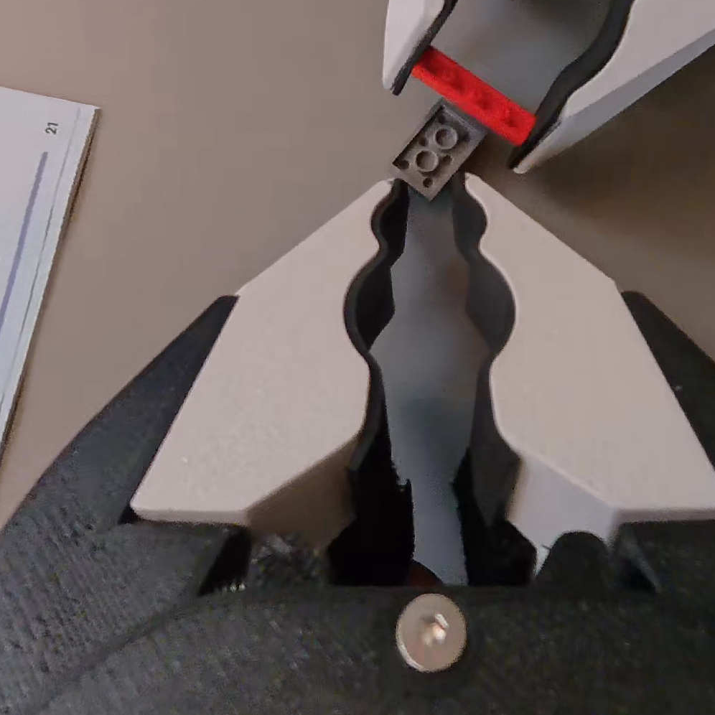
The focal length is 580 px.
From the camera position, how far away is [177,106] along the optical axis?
0.147 meters

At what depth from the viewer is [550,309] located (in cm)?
8.9

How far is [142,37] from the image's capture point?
0.145 meters

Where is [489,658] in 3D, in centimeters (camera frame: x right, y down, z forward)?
(1.2, 2.4, 5.4)

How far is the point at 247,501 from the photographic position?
71 mm

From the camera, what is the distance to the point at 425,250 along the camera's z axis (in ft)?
0.493

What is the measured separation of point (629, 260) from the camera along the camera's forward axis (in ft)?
0.496

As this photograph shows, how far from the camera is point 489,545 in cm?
15.6

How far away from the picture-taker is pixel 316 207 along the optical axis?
5.87 inches

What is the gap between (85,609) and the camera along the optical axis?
2.58 inches
